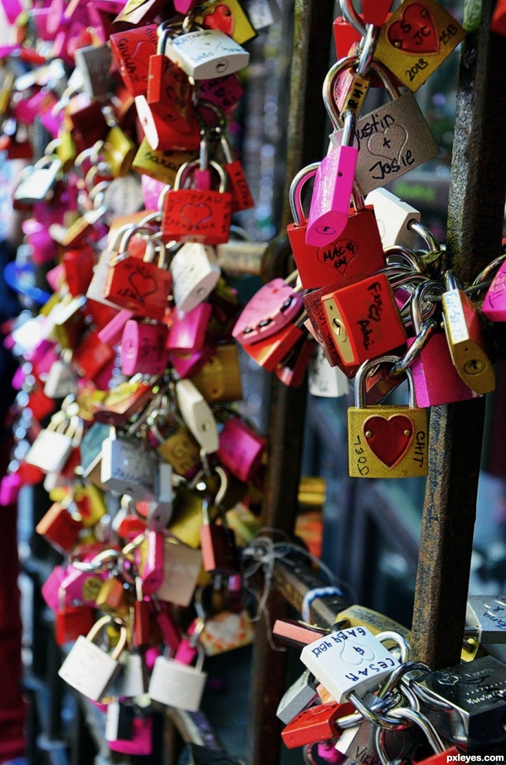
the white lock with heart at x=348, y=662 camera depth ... 61.9 cm.
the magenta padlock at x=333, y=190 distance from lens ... 57.2 cm.
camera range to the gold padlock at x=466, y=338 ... 55.7 cm.
